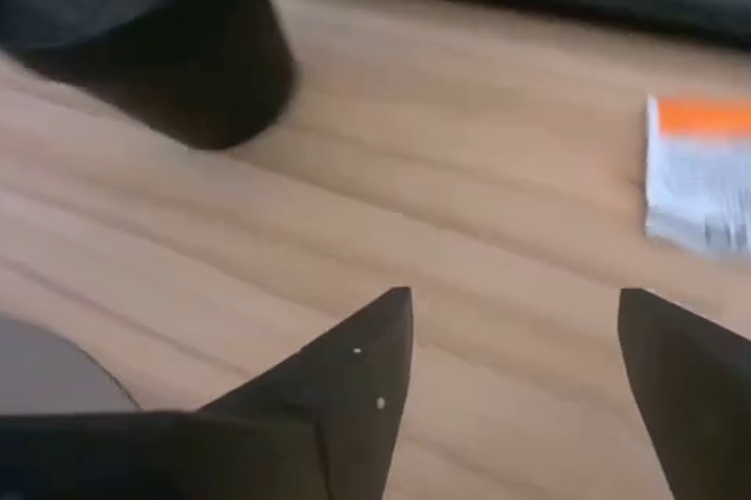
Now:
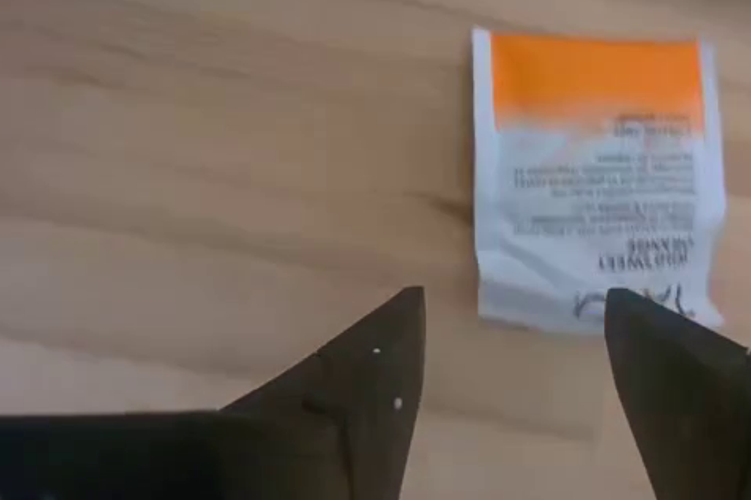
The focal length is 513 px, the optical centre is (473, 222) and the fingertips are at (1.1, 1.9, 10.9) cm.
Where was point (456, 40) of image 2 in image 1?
[637, 101]
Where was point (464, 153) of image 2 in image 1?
[641, 155]
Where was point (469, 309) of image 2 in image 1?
[640, 233]
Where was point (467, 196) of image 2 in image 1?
[642, 176]
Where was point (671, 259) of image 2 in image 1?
out of view
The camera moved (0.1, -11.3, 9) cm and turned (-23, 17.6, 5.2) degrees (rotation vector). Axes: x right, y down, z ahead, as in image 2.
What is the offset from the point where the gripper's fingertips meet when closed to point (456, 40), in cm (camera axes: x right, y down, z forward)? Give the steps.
In image 1: (637, 101)
Lens distortion: small
Corrected for the turn = (637, 101) rotated by (23, -17.6, -5.2) degrees = (465, -152)
Disparity in y = -152 - 40 = -192 px
Pixels from centre = -152 - 222 = -374 px
Depth = (focal length × move down - pixels from centre × move ahead) / disparity = (513 × (-11.3) - (-374) × 9) / (-192) = (-5796.9 - (-3366)) / (-192) = -2430.9 / (-192) = 12.7 cm
Right of the camera = (x - centre x) × depth / focal length = (456 - 473) × 12.7 / 513 = -0.4 cm
Down from the camera = (y - centre y) × depth / focal length = (40 - 222) × 12.7 / 513 = -4.5 cm
Offset = (right, down, depth) - fingertips = (-0.4, -4.5, 12.7) - (1.1, 1.9, 10.9) = (-1.5, -6.4, 1.8) cm
Between the fingers? no
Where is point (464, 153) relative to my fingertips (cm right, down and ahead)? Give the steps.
In image 1: (641, 155)
Lens distortion: small
Corrected for the turn = (641, 155) rotated by (23, -17.6, -5.2) degrees = (471, -80)
Disparity in y = -80 - 153 = -233 px
Pixels from centre = -80 - 222 = -302 px
Depth = (focal length × move down - pixels from centre × move ahead) / disparity = (513 × (-11.3) - (-302) × 9) / (-233) = (-5796.9 - (-2718)) / (-233) = -3078.9 / (-233) = 13.2 cm
Right of the camera = (x - centre x) × depth / focal length = (464 - 473) × 13.2 / 513 = -0.2 cm
Down from the camera = (y - centre y) × depth / focal length = (153 - 222) × 13.2 / 513 = -1.8 cm
Offset = (right, down, depth) - fingertips = (-0.2, -1.8, 13.2) - (1.1, 1.9, 10.9) = (-1.3, -3.7, 2.3) cm
Between the fingers? no
